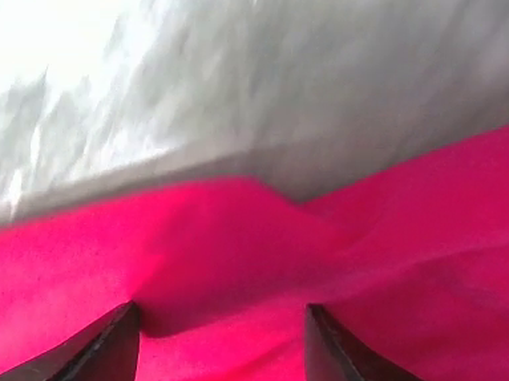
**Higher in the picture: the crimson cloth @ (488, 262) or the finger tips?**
the crimson cloth @ (488, 262)

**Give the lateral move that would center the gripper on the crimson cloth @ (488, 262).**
right 2.5 in

